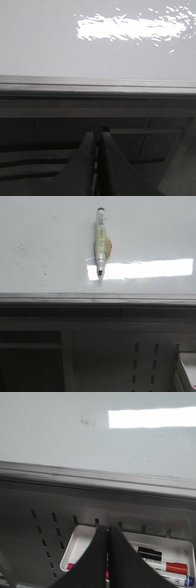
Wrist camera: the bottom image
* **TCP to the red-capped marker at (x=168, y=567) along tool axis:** 6 inches.
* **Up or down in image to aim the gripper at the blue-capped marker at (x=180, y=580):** Down.
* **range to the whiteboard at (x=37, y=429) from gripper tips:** 8 inches.
